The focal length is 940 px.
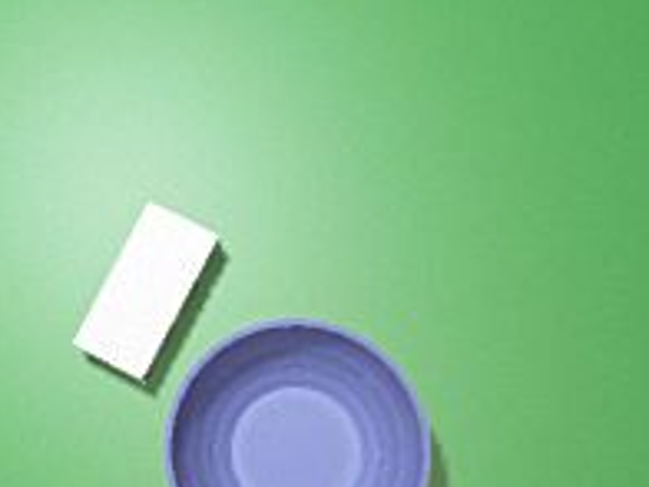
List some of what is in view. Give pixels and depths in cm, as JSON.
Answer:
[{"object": "block", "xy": [147, 293], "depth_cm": 41.8}, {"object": "bowl", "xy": [296, 452], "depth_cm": 41.5}]

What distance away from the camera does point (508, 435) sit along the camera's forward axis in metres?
0.42

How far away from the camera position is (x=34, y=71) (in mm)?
464

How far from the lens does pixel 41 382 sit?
0.42m

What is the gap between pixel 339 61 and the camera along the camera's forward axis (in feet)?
1.53

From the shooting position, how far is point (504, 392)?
0.43 meters

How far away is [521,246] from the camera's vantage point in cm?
44.5

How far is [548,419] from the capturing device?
1.396ft
